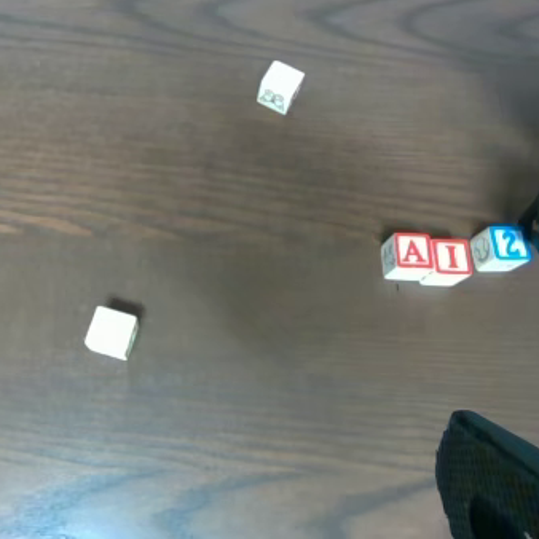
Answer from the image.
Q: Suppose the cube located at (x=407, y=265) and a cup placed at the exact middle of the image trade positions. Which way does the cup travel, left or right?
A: right
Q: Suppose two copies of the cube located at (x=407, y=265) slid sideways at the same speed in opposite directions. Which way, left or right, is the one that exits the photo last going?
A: left
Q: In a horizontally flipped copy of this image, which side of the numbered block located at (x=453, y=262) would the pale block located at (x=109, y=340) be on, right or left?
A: right
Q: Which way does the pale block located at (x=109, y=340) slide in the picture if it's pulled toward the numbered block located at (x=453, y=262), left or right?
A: right
